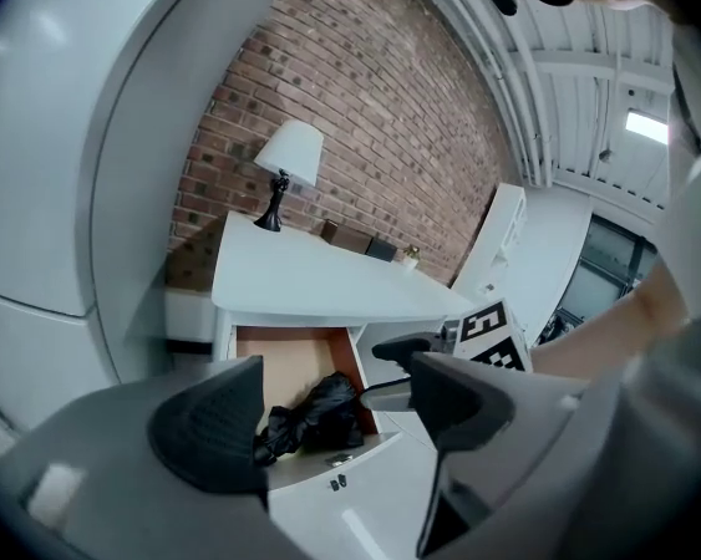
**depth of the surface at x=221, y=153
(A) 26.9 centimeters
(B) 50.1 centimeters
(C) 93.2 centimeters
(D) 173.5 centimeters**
(B) 50.1 centimeters

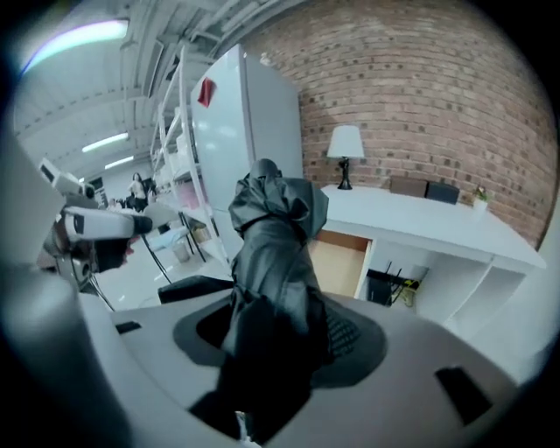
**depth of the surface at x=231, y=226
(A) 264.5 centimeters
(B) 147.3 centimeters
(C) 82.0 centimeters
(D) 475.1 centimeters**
(C) 82.0 centimeters

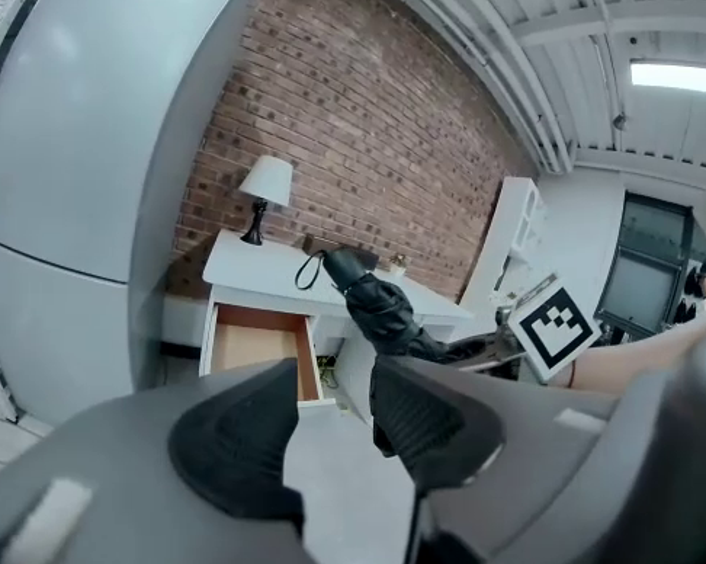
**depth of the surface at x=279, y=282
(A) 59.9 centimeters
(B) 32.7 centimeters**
(A) 59.9 centimeters

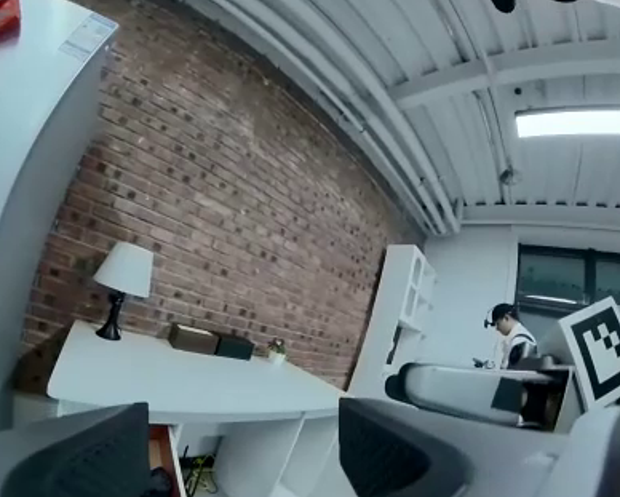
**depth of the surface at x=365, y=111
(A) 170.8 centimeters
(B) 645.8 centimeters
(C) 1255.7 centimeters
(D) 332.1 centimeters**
(A) 170.8 centimeters

